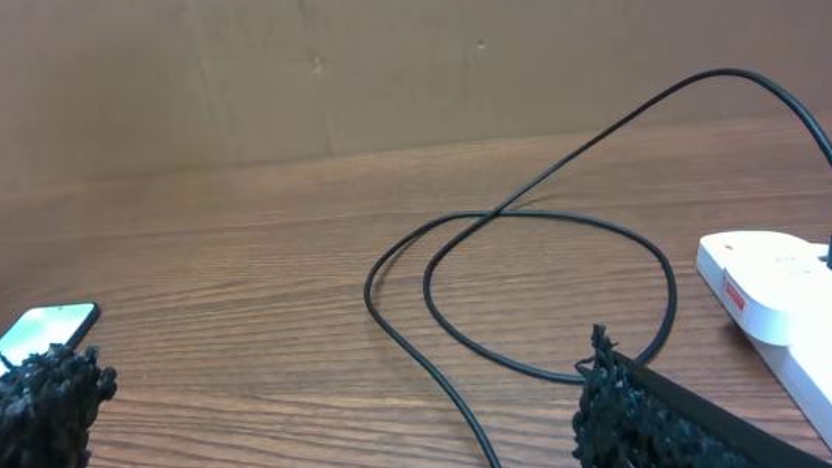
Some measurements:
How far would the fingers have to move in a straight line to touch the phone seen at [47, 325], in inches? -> approx 16.8 inches
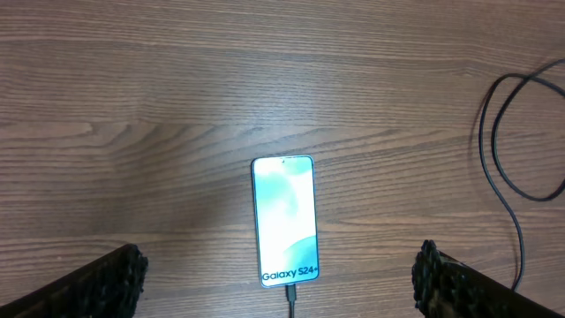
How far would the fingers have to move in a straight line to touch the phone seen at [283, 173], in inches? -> approx 10.0 inches
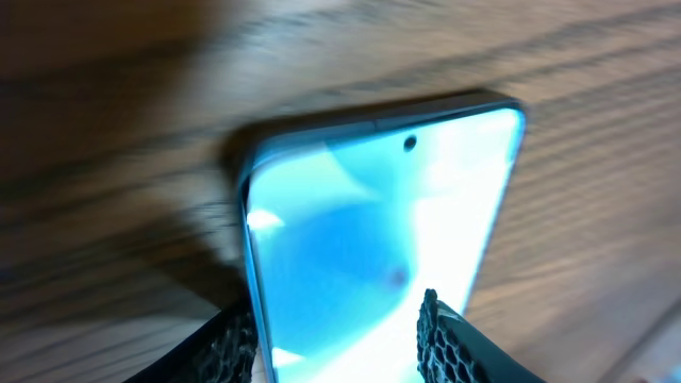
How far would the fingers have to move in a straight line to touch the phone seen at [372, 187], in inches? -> approx 1.5 inches
